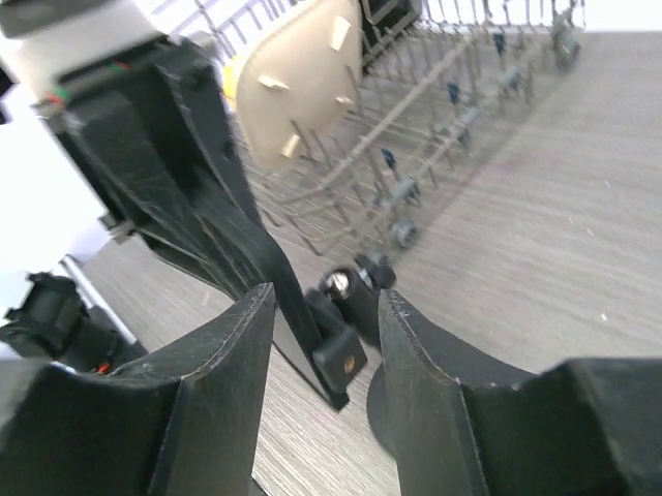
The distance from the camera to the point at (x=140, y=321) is 57.0cm.
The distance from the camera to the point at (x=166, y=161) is 18.7cm.
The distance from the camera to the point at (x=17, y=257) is 71.7cm.
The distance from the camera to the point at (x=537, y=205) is 42.6cm.
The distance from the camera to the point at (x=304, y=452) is 37.2cm.
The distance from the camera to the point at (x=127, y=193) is 16.6cm.
